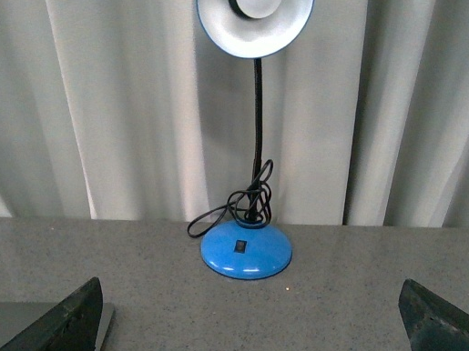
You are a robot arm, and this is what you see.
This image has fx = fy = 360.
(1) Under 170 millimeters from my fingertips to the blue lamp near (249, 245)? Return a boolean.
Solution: false
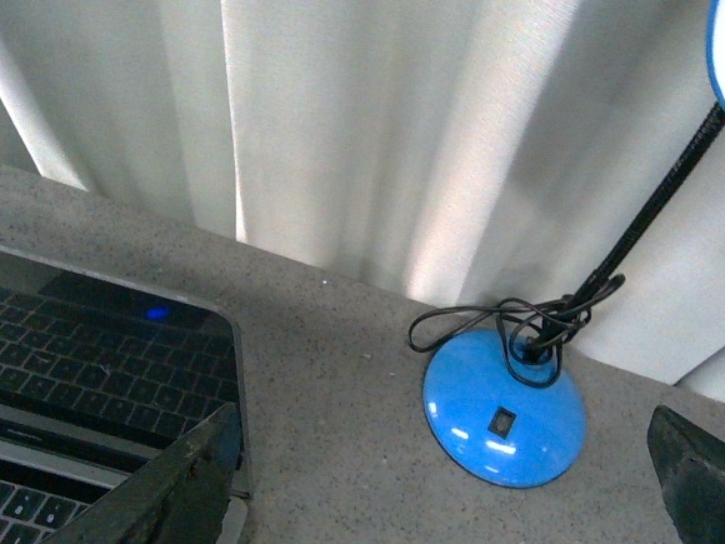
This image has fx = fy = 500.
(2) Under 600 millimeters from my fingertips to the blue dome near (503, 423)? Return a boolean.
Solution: true
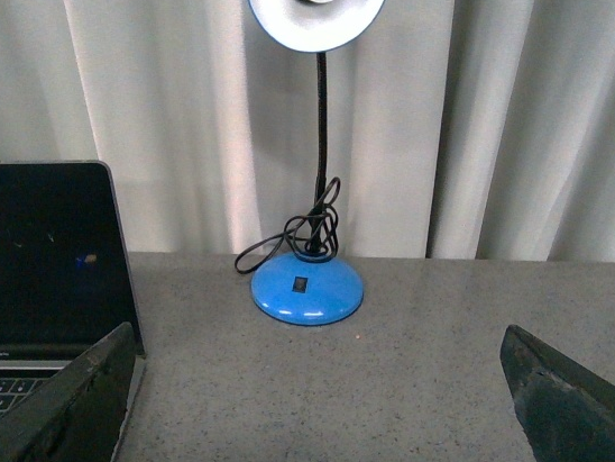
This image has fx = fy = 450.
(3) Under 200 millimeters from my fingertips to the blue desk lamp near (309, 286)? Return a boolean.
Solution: false
